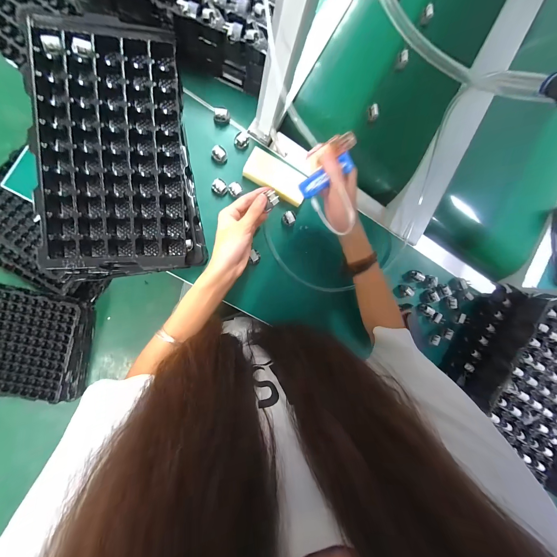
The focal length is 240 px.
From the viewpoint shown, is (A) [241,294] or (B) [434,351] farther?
(B) [434,351]

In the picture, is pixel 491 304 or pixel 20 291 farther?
pixel 20 291

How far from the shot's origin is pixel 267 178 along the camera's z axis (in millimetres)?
428

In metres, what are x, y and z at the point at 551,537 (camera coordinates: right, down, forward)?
(0.188, 0.178, 0.161)

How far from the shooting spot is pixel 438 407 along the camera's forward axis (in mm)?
246

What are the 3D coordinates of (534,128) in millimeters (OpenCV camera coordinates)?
(621, -365, 572)

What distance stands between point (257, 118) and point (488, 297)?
0.613m

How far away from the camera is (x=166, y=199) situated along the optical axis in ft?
1.243

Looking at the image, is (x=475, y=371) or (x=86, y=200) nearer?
(x=86, y=200)

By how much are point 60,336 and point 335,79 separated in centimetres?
126.7

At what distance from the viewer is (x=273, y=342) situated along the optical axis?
459 millimetres

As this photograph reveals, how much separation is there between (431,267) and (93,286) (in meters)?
1.256

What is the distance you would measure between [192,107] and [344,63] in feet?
1.039

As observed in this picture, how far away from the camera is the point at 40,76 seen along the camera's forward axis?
326mm

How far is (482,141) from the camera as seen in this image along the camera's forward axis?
25.87 inches

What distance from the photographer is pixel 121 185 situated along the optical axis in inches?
14.74

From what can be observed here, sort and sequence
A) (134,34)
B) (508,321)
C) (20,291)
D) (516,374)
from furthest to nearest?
(20,291) > (508,321) > (516,374) > (134,34)

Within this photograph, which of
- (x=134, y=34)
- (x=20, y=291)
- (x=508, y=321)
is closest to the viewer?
(x=134, y=34)

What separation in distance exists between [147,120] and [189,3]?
165 mm

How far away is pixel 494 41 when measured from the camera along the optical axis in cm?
53.3

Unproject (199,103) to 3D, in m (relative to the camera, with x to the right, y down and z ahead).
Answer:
(-0.142, -0.313, 0.422)

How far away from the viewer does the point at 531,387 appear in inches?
17.35

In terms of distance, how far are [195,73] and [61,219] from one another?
1.062ft
